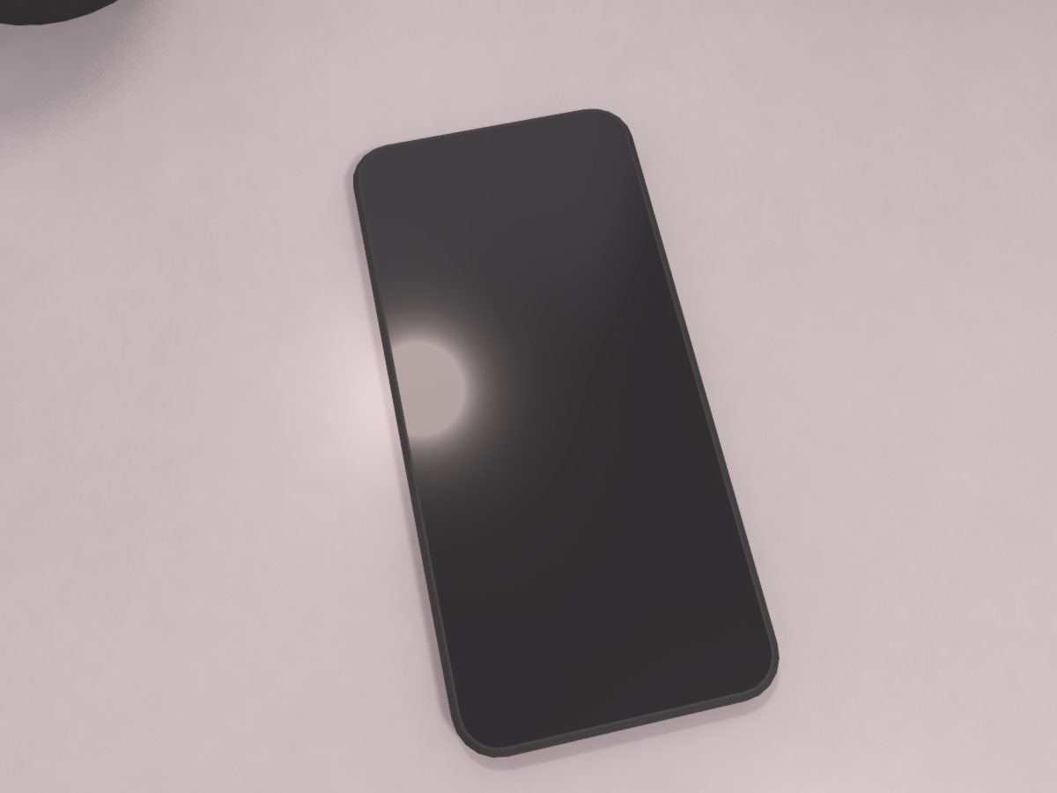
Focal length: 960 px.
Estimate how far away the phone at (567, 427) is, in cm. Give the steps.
Real span ≈ 14.5 cm
Edges: (511, 122), (623, 729)
Span in pixels = √((623 − 511)² + (729 − 122)²) = 617 px
Distance = focal length × real span ÷ span in pixels = 960 × 14.5 ÷ 617 = 22.6 cm
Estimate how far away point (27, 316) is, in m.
0.232
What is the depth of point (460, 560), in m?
0.207
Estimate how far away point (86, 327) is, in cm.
23.1
